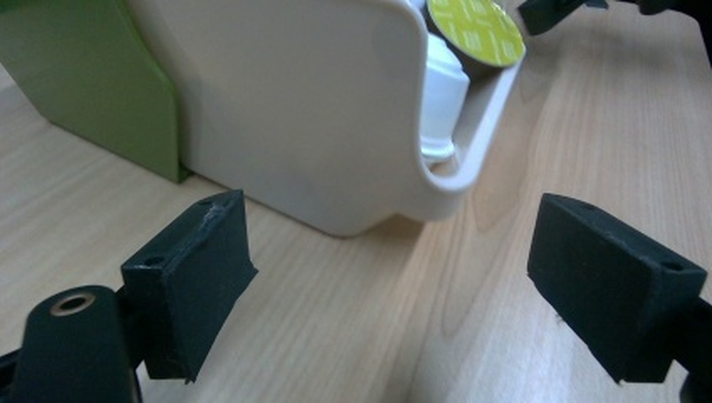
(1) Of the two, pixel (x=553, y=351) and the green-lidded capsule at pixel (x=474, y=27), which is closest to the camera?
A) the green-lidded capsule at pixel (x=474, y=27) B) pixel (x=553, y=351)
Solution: B)
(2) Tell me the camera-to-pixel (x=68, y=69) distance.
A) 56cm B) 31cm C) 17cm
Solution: C)
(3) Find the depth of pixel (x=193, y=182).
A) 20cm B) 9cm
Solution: A)
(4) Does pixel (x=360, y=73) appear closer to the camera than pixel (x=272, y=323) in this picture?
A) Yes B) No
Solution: A)
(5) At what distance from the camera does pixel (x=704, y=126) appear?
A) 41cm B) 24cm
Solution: B)
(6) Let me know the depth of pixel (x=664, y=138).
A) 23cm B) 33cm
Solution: A)
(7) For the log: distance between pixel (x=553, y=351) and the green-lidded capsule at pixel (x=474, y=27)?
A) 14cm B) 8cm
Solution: A)
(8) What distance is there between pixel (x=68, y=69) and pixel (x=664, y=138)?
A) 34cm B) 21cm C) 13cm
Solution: A)
